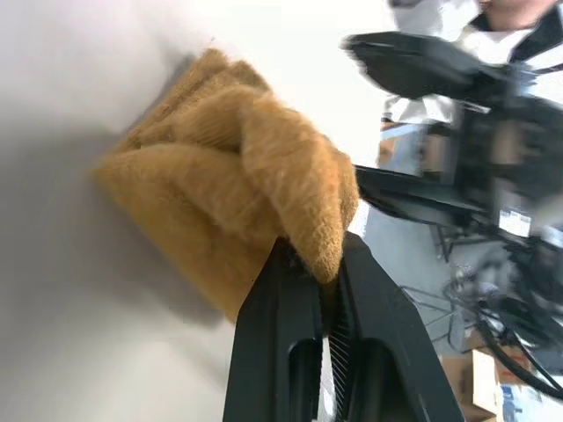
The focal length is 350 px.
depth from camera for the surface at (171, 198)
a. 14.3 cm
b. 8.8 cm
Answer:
b
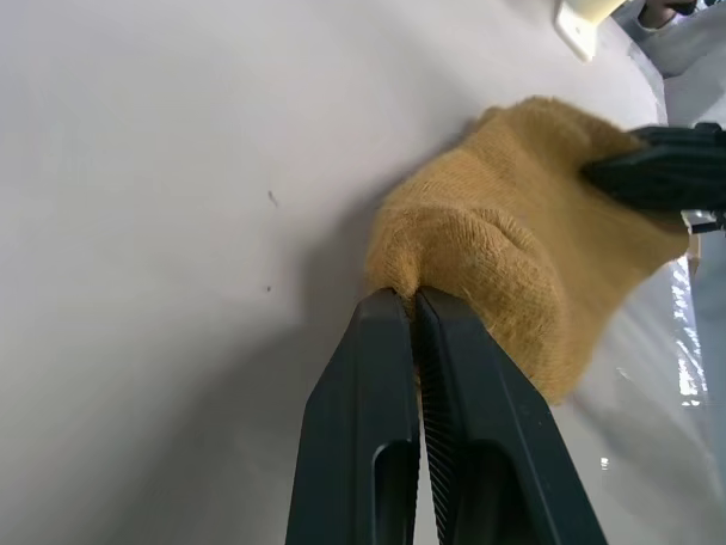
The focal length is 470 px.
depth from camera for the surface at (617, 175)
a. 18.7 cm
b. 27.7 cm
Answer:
a
